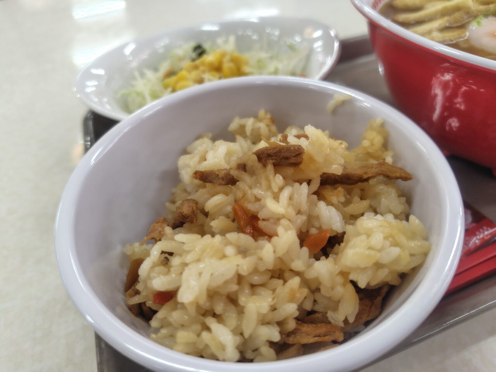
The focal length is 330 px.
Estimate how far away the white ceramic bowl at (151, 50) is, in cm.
22.0
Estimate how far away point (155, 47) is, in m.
0.197
